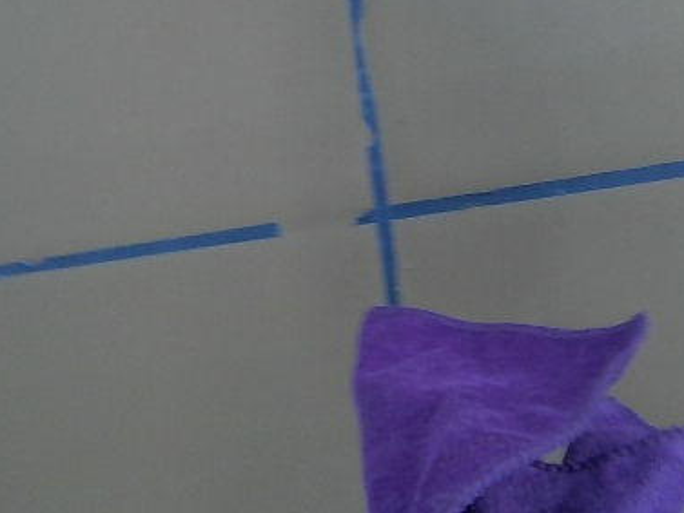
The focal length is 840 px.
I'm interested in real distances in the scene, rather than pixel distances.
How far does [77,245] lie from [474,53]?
12.27 inches

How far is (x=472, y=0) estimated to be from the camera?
0.530m

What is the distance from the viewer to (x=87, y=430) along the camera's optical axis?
1.968ft

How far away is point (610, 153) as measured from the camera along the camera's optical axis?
1.643 feet

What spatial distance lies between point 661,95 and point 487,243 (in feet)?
0.451

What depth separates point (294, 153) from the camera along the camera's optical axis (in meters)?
0.562

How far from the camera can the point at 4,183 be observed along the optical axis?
0.630 meters

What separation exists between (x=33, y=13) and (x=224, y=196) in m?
0.216

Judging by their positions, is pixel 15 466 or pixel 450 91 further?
pixel 15 466

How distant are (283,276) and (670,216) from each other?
0.245m

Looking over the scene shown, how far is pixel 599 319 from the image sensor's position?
0.500 meters

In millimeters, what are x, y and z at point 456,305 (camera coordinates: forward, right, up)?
(526, 71, -30)

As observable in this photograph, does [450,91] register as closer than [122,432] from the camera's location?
Yes

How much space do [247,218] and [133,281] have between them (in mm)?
96

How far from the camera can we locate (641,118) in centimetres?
49.6

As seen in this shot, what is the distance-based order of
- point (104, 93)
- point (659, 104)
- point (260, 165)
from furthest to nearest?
point (104, 93)
point (260, 165)
point (659, 104)

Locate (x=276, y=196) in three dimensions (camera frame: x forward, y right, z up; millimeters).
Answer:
(565, -44, 41)

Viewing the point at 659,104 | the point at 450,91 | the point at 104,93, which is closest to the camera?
the point at 659,104

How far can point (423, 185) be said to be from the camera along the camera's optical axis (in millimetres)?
535

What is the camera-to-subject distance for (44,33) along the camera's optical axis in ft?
2.049

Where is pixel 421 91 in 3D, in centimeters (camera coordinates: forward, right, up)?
(53.8, 5.2, 10.7)

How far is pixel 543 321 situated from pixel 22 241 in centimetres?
37.7

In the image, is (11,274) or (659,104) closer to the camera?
(659,104)
